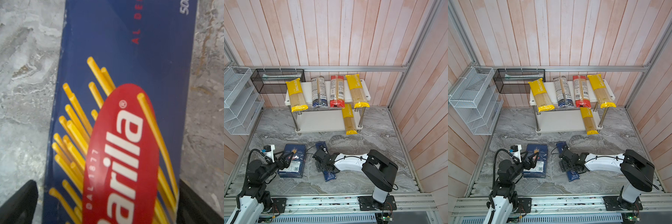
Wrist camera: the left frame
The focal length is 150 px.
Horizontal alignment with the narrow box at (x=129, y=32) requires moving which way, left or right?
Compared with the jaws, the narrow box at (x=129, y=32) is off to the right.
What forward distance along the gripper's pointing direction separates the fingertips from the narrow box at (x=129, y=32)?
The approach depth from the fingertips to the narrow box at (x=129, y=32) is about 1.6 cm.
